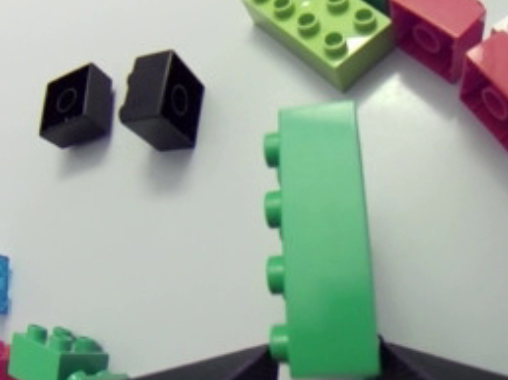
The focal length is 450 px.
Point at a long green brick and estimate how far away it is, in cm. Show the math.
Position in the image: (321, 239)
Edge pixels: (308, 107), (327, 378)
Apparent span = √((327 − 308)² + (378 − 107)²) = 272 px
Actual span ≈ 6.9 cm
Distance = focal length × actual span ÷ apparent span = 450 × 6.9 ÷ 272 = 11.4 cm
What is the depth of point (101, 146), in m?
0.196
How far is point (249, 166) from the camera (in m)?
0.176
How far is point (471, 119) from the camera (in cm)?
16.1
